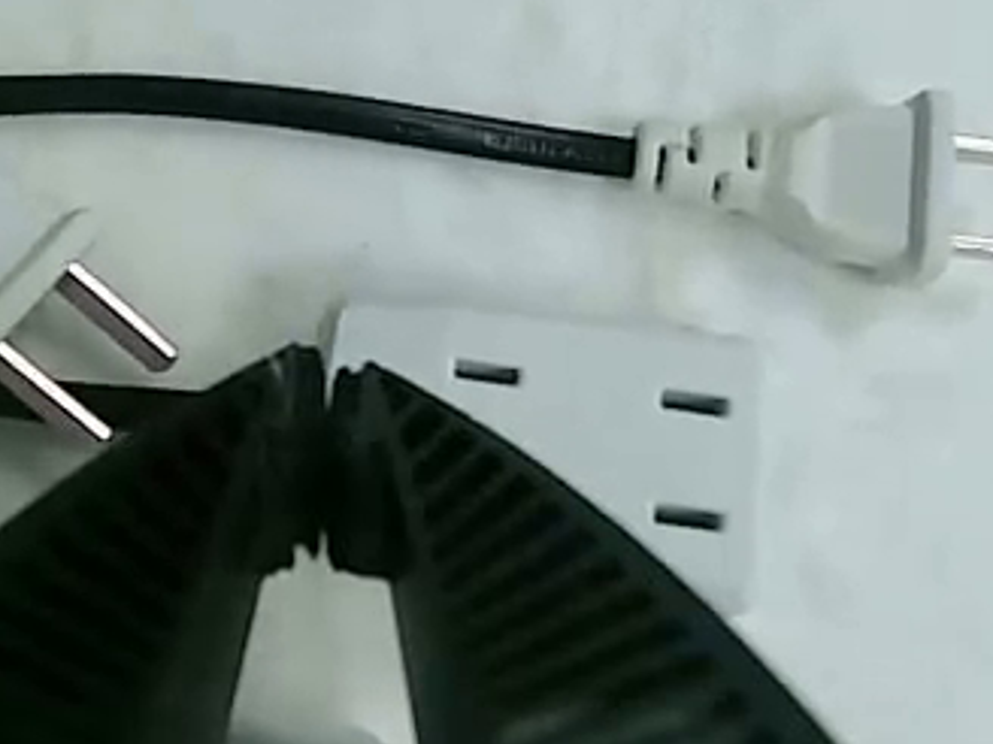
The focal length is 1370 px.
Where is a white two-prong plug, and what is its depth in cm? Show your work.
Position in the image: (849, 186)
Edge pixels: (838, 111), (857, 270)
Span in pixels = √((857 − 838)² + (270 − 111)²) = 160 px
Real span ≈ 2.0 cm
Distance from the camera = focal length × real span / span in pixels = 1370 × 2.0 / 160 = 17.1 cm
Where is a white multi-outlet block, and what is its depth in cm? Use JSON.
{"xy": [640, 412], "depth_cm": 14.7}
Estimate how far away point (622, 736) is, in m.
0.085
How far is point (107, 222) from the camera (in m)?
0.163
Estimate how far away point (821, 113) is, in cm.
17.4
